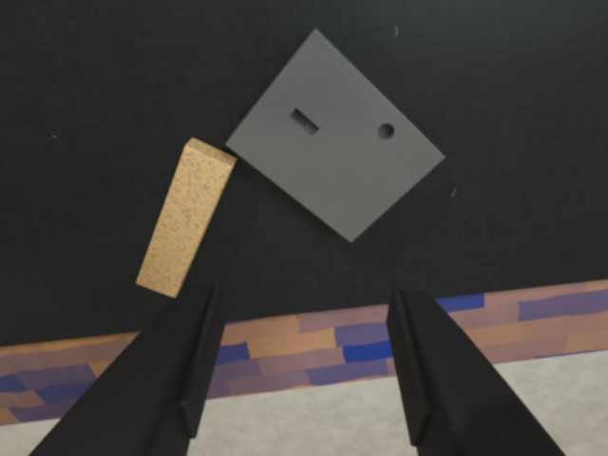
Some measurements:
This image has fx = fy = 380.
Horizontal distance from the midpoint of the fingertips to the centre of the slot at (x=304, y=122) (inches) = 1.0
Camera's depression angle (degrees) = 60
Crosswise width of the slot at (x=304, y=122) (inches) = 0.2
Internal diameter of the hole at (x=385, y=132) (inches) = 0.3
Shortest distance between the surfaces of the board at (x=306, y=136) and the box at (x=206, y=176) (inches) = 0.3
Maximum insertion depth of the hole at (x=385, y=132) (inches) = 0.2
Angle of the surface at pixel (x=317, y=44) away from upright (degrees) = 90
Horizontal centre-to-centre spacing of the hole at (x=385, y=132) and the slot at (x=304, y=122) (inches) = 1.3
